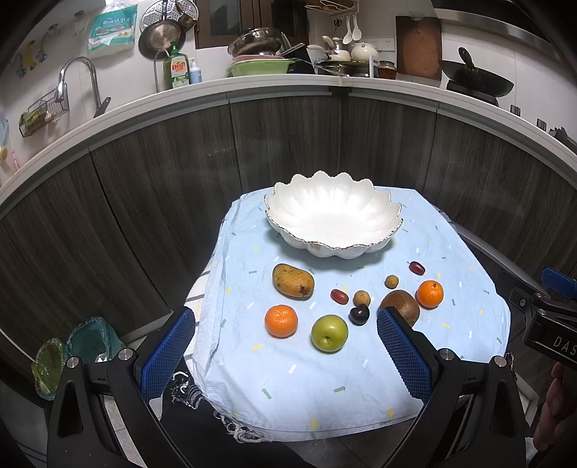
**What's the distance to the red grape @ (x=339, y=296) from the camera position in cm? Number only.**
32.4

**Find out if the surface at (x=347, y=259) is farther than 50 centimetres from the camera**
No.

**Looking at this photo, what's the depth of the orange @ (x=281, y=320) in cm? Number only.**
27.5

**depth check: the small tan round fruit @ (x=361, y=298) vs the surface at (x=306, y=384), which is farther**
small tan round fruit @ (x=361, y=298)

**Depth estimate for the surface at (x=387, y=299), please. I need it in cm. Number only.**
28.0

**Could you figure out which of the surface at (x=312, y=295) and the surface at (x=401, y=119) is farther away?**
surface at (x=401, y=119)

